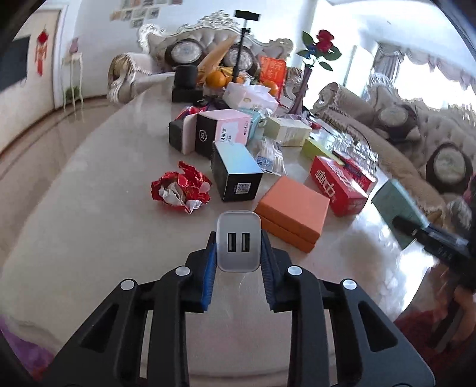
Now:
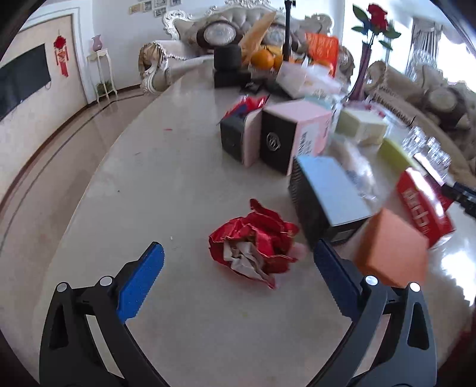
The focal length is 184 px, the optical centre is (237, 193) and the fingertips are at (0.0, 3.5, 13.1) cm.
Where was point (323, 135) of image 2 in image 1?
[243, 133]
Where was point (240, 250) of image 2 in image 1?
[168, 187]
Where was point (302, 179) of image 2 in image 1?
[215, 152]
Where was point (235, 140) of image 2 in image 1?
[177, 135]
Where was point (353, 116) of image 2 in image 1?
[277, 121]
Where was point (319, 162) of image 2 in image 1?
[230, 145]
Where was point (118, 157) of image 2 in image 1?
[90, 147]
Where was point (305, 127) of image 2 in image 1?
[225, 124]
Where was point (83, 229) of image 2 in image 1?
[61, 190]
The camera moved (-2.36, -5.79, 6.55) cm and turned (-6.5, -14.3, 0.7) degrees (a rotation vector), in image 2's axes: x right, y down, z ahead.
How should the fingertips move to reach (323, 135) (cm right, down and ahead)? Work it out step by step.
In image 1: (243, 133)
Lens distortion: too large to triangulate
Estimated depth ≈ 18.6 cm
Right of the camera ≈ 9.8 cm
Down from the camera ≈ -6.6 cm
From the fingertips = (right, down, depth) - fingertips = (9.8, -6.6, 18.6) - (0.0, 3.5, 13.1) = (9.8, -10.1, 5.5) cm
Would closing now pinch that exact spot? no
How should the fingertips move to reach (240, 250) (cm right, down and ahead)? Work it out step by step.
In image 1: (168, 187)
Lens distortion: small
With the camera's turn undone = (168, 187) rotated by (6.5, 14.3, -0.7) degrees = (216, 167)
Disparity in y = 167 - 250 = -83 px
Pixels from centre = 167 - 193 = -26 px
Depth = (focal length · move down - pixels from centre · move ahead) / disparity = (184 · (-5.79) - (-26) · 6.55) / (-83) = (-1065.36 - (-170.3)) / (-83) = -895.06 / (-83) = 10.8 cm
Right of the camera ≈ 0.2 cm
Down from the camera ≈ 3.5 cm
From the fingertips = (right, down, depth) - fingertips = (0.2, 3.5, 10.8) - (0.0, 3.5, 13.1) = (0.2, 0.0, -2.3) cm
Would closing now pinch that exact spot? yes
